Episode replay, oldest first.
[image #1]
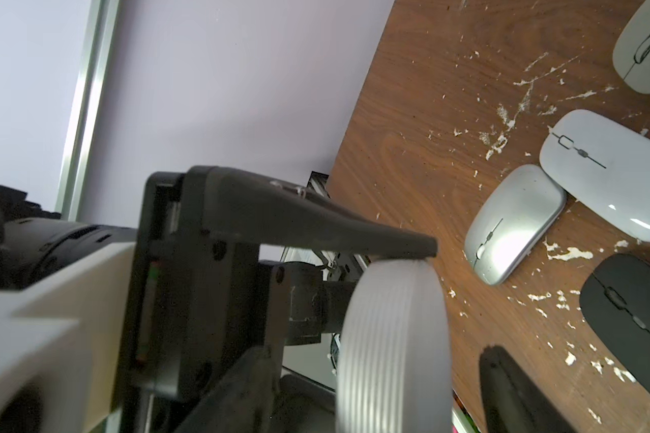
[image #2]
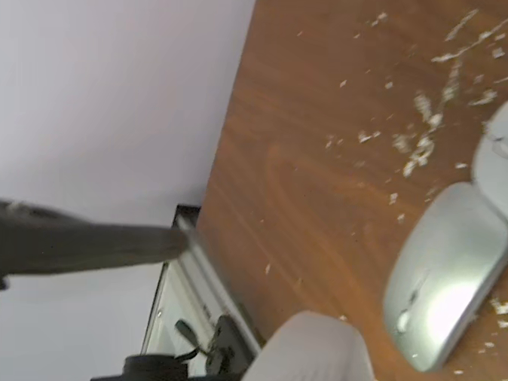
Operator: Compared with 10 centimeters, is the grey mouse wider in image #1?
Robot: no
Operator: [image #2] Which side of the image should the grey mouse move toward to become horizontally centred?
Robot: left
